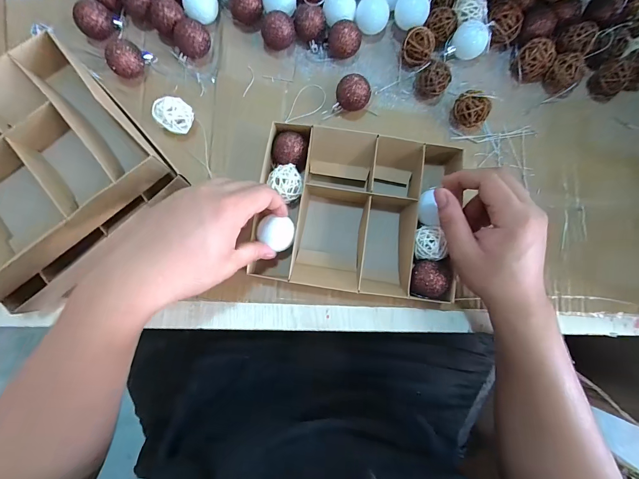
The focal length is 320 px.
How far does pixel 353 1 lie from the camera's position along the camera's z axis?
368 millimetres

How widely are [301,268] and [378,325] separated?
0.108 m

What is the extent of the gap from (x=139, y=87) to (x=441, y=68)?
0.347 m

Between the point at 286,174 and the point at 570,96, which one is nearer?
the point at 286,174

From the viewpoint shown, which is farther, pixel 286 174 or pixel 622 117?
pixel 622 117

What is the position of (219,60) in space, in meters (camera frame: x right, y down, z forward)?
(-0.119, -0.213, 0.383)

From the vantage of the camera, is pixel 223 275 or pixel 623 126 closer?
pixel 223 275

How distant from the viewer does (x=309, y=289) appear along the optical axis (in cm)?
35.8

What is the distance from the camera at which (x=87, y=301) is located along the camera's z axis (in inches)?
9.09

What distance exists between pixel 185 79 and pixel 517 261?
40.0 cm

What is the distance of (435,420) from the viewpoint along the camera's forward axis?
1.400 ft

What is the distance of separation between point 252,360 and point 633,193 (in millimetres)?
524

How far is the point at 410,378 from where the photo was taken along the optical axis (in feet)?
1.478

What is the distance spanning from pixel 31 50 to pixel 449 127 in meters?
0.435

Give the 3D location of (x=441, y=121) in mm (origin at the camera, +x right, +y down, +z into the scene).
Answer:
(146, -142, 383)

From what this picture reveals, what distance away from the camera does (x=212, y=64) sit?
382mm

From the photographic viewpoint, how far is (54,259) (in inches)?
12.29

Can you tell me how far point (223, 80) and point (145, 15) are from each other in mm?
108

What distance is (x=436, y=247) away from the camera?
320mm

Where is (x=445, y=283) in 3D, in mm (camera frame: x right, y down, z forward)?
(124, 43, 316)

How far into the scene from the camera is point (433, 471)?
0.298 metres

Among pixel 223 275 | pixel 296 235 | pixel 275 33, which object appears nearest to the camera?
pixel 223 275

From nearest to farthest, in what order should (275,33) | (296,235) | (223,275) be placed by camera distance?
(223,275)
(296,235)
(275,33)
